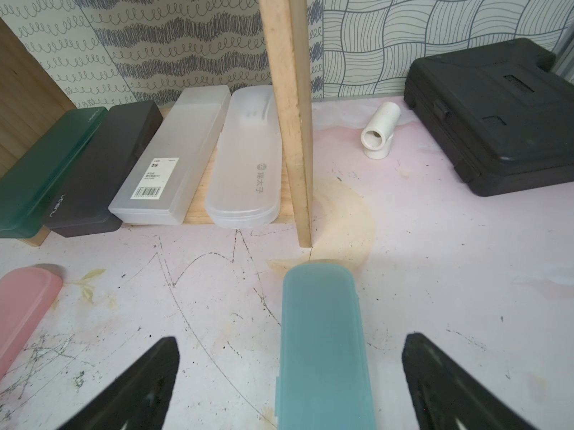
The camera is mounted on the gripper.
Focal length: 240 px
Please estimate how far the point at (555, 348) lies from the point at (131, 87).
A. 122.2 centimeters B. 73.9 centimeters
B
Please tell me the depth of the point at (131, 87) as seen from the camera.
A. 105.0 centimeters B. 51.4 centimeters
B
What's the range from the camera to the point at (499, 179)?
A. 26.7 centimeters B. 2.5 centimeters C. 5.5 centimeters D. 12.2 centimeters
A
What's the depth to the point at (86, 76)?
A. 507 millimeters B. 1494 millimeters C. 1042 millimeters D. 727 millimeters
A
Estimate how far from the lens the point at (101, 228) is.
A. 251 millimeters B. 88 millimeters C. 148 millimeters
A
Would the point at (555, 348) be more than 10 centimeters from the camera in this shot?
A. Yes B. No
A
